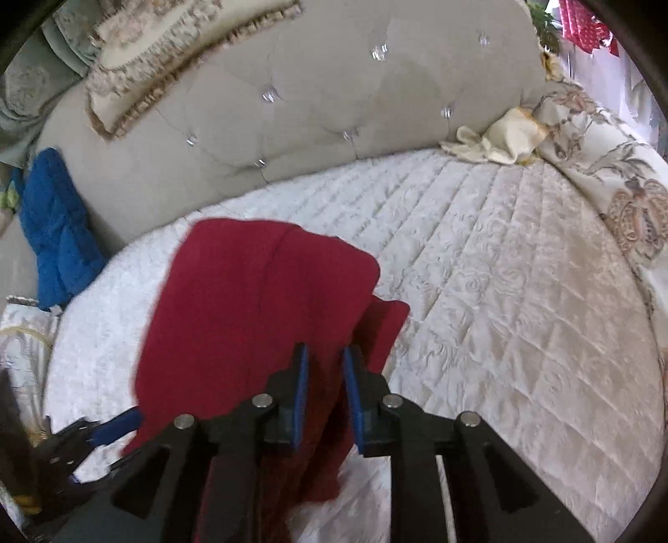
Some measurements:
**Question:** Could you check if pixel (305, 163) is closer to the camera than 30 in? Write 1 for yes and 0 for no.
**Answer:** 1

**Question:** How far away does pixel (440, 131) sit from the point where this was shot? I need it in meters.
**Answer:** Depth: 0.302 m.

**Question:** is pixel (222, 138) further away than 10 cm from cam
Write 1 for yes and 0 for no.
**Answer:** 1

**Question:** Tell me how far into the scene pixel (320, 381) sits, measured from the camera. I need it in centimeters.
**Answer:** 12.5 cm from the camera.

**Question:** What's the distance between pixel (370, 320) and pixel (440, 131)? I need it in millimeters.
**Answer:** About 324 mm, straight-line.

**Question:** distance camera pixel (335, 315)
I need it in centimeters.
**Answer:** The depth is 14.0 cm.

